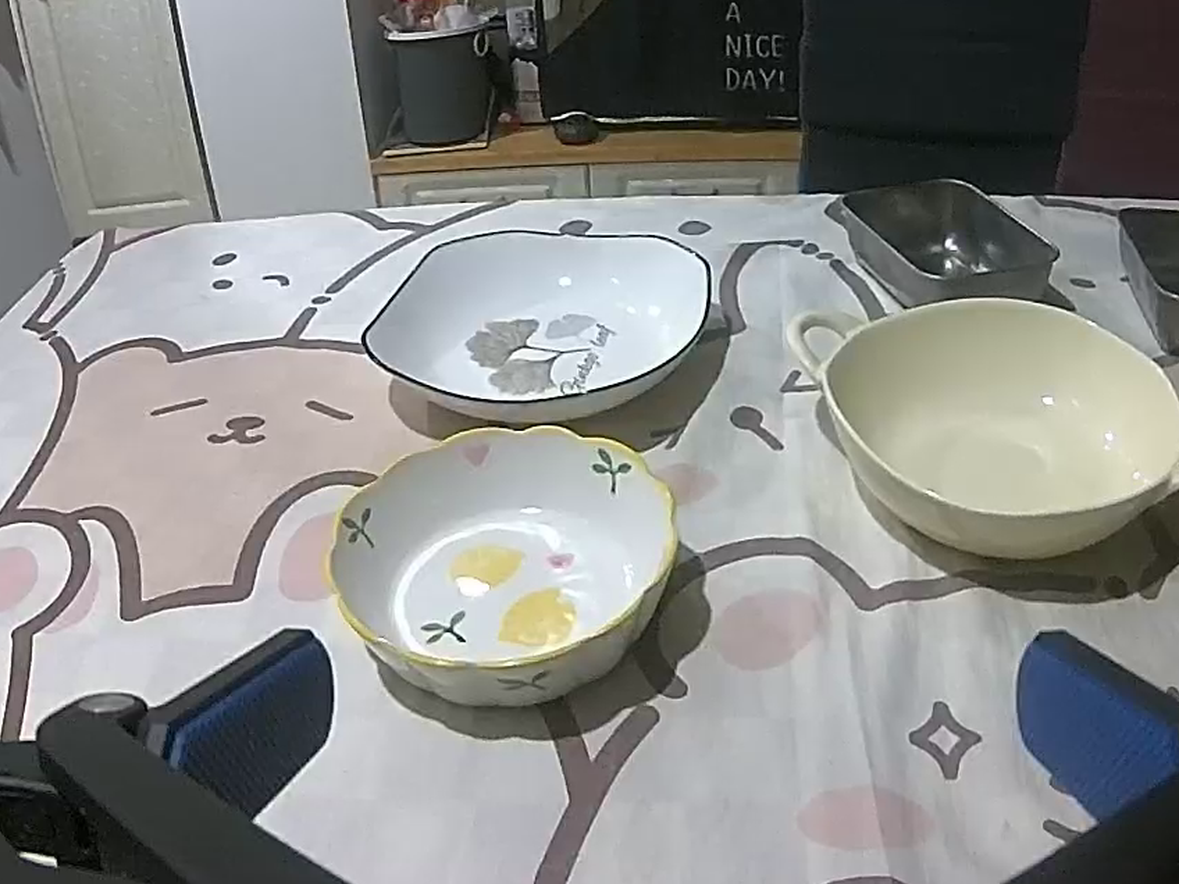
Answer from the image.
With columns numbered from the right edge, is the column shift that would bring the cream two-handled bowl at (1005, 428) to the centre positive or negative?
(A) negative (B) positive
B

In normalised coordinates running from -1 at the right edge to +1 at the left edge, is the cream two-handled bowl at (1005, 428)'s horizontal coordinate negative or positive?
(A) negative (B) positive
A

